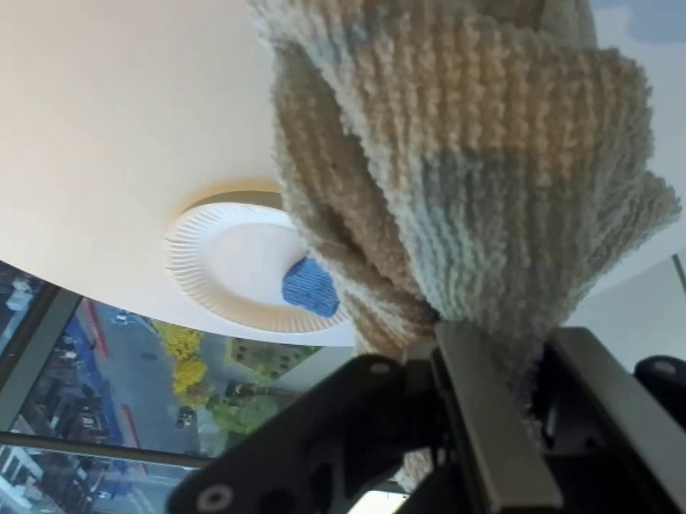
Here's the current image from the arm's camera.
Question: What's the depth to the plate at pixel <239, 264>?
Answer: around 62.7 cm

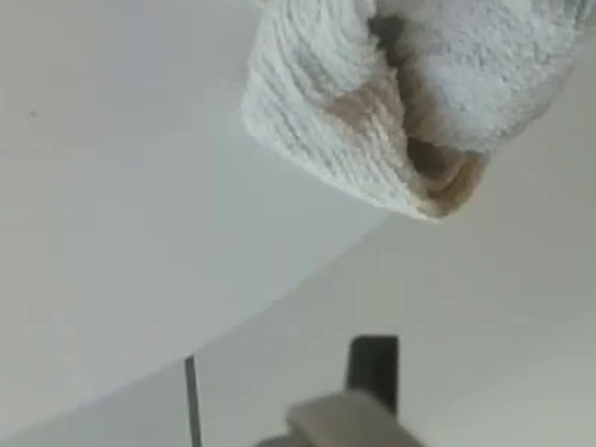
Question: What's the depth to pixel <60, 244>?
Answer: around 45.3 cm

